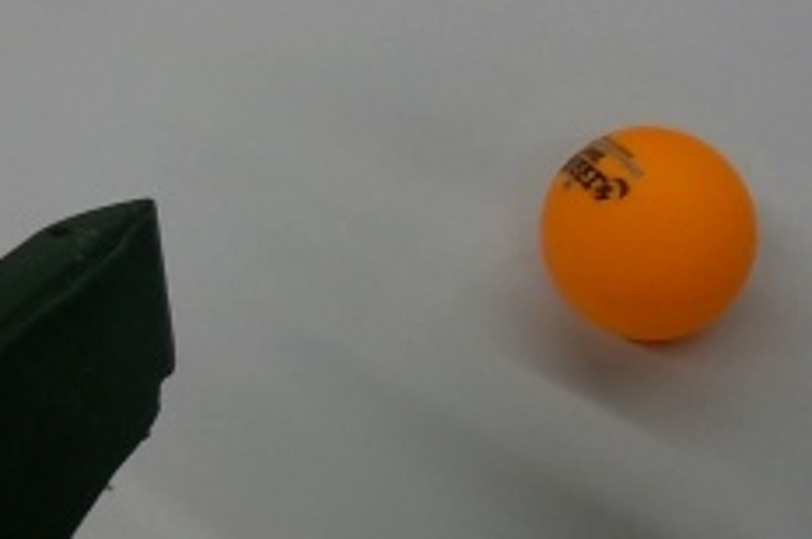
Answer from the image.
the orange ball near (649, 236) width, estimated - 37 mm
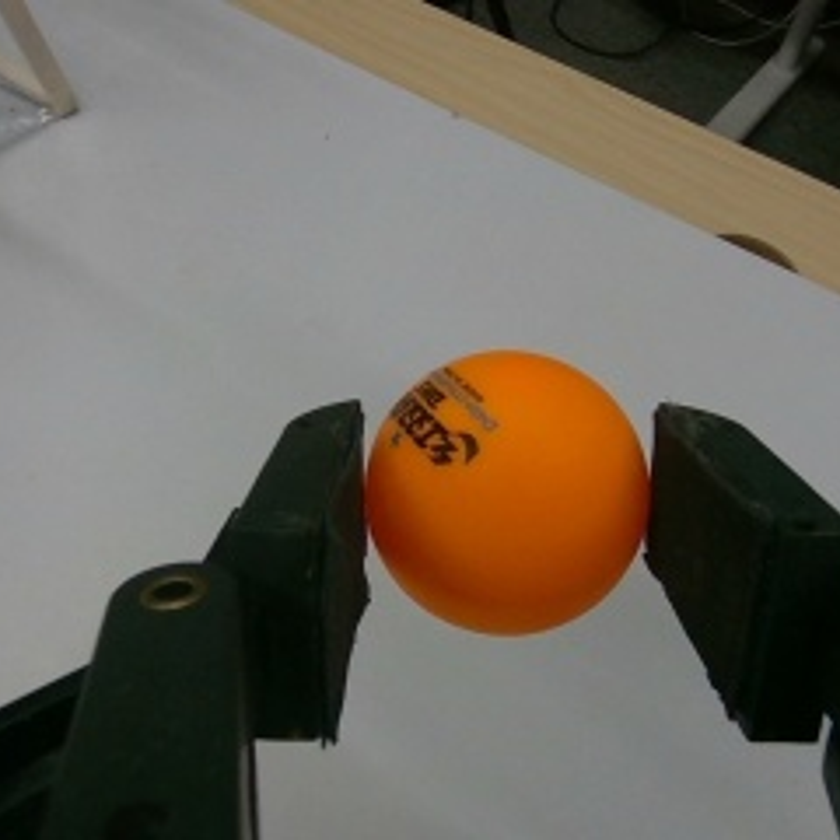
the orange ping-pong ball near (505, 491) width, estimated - 34 mm
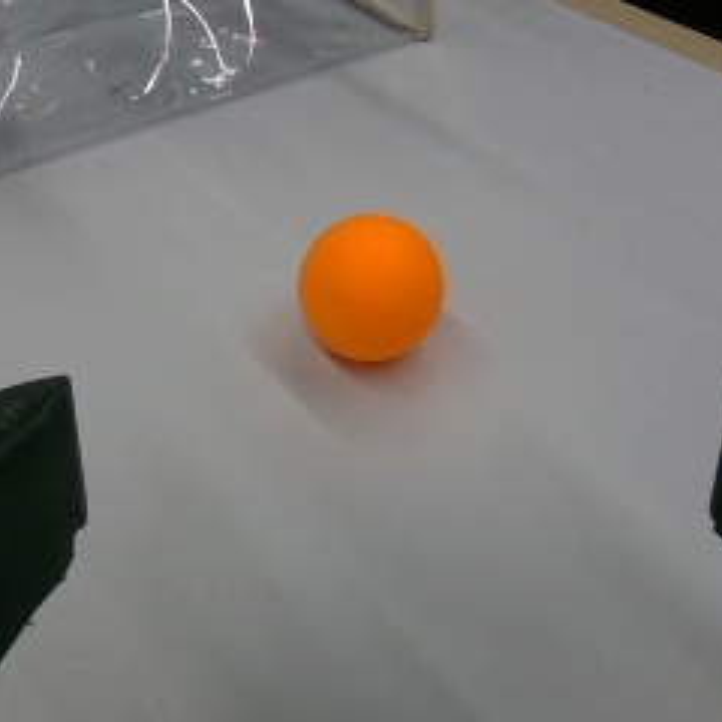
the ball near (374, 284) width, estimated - 38 mm
